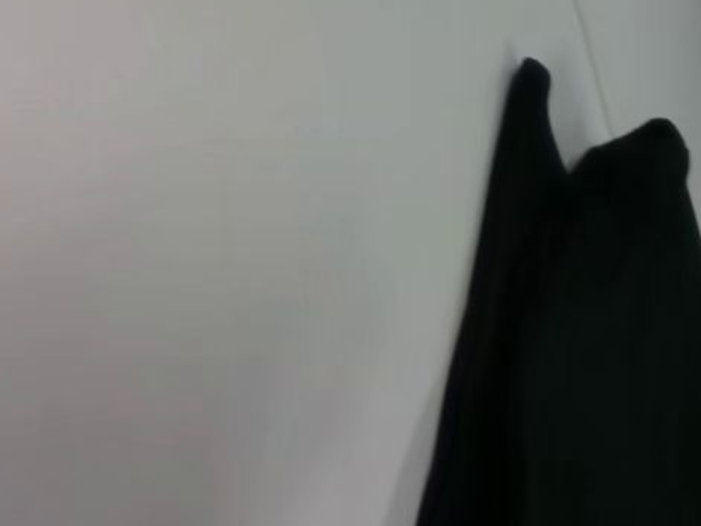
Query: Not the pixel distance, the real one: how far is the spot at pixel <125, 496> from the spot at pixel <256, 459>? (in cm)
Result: 3.1
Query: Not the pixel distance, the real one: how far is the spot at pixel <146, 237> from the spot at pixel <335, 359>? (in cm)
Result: 5.8
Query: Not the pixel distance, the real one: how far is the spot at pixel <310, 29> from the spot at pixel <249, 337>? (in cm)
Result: 7.1
